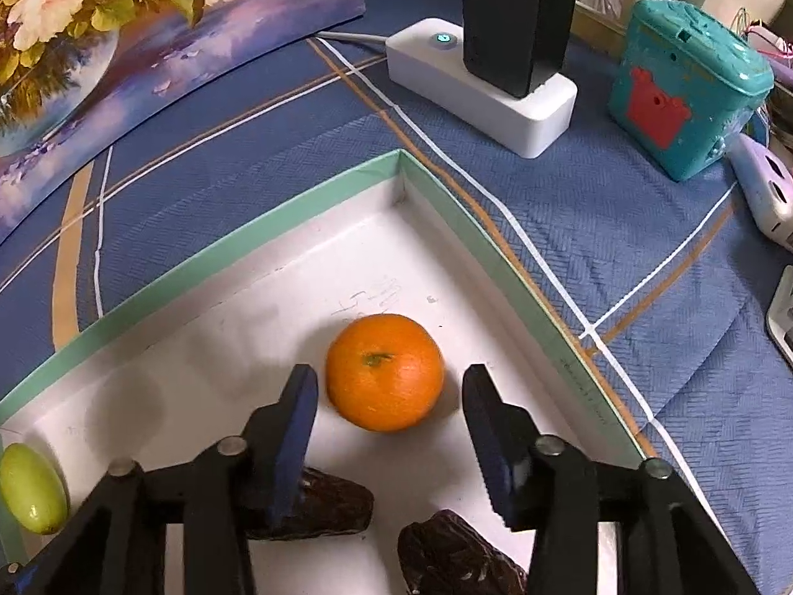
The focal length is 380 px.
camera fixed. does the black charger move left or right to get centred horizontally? left
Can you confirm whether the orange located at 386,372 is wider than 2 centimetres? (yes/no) yes
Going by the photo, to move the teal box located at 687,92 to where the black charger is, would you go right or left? left
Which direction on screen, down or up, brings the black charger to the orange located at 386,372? down
